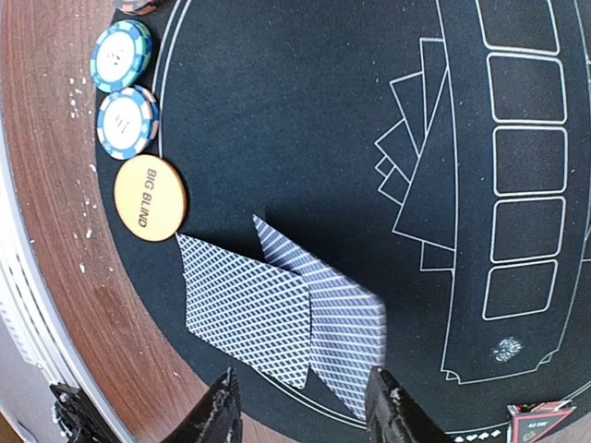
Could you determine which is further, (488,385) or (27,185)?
(27,185)

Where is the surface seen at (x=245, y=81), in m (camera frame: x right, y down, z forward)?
(-0.026, -0.065, 0.137)

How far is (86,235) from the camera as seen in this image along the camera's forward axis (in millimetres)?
183

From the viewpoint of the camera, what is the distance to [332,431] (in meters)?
0.19

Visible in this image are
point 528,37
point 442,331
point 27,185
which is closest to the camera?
point 528,37

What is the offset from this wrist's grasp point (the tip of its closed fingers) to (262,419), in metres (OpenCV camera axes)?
(-0.030, 0.094, 0.107)

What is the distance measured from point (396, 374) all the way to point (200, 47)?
212mm

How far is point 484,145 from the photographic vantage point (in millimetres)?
126

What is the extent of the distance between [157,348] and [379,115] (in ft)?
0.68

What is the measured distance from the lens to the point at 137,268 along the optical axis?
17.7cm

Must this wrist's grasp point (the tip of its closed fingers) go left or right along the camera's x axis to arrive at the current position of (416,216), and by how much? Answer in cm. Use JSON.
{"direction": "right", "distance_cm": 5.3}

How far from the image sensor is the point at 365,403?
9.5 centimetres

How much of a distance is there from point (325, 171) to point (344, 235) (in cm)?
3.2

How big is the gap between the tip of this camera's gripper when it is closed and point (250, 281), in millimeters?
58

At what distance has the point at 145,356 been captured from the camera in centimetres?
20.5

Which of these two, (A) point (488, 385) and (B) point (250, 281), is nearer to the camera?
(B) point (250, 281)

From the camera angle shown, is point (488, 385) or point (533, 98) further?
point (488, 385)

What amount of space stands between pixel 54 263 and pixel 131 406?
152 mm

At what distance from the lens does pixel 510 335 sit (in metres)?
0.15

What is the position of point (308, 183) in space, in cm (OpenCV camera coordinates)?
(0.4, -1.7, 14.5)

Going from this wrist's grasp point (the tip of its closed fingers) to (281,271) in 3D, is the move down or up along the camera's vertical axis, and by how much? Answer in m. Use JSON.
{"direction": "up", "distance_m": 0.033}

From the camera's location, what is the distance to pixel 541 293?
14.0 cm

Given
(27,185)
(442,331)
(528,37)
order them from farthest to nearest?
(27,185) → (442,331) → (528,37)

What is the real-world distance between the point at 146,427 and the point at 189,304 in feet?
0.65

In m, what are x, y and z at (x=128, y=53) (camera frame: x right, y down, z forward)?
(-0.089, -0.086, 0.131)

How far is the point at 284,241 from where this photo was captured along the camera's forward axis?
13.2 centimetres

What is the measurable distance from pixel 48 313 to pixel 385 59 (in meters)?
0.33
